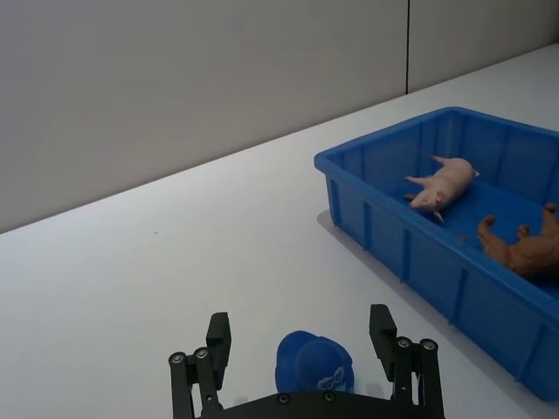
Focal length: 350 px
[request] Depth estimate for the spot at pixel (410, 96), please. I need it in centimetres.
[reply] roughly 61.9cm
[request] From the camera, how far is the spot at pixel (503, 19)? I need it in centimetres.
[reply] roughly 66.7cm
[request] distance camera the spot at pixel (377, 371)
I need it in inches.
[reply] roughly 8.4in
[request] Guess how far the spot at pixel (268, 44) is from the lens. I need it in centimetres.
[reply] roughly 49.2cm
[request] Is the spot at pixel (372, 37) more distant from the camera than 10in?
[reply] yes
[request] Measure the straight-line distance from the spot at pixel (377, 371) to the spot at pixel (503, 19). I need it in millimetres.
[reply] roughly 751mm
